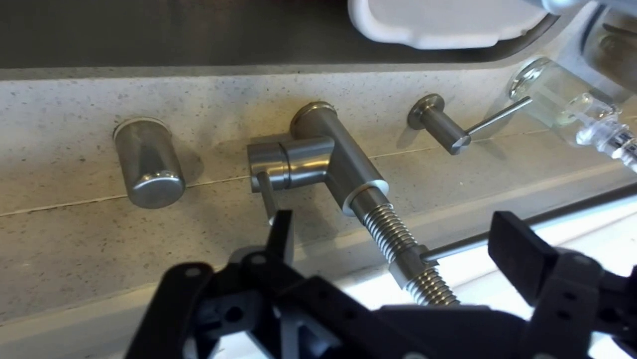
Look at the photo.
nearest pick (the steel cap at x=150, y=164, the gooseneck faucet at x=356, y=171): the steel cap
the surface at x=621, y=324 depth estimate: 4.4 inches
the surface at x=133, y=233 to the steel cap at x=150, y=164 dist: 3.3 inches
